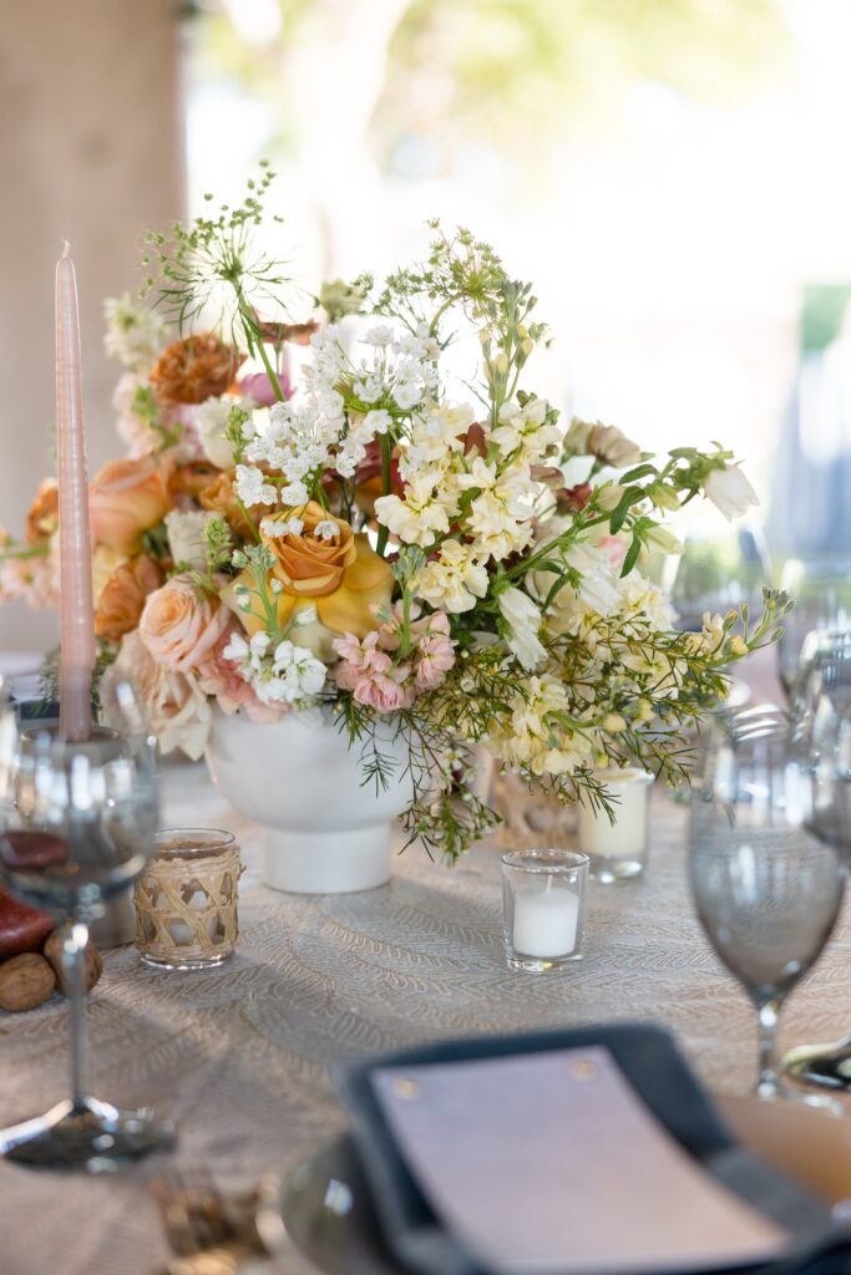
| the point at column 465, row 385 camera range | 1.108 m |
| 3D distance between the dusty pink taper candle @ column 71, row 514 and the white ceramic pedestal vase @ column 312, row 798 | 0.227 m |
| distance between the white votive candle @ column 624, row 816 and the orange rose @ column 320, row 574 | 0.258 m |
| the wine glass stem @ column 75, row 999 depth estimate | 0.875 m |
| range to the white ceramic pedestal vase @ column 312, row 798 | 1.161 m |
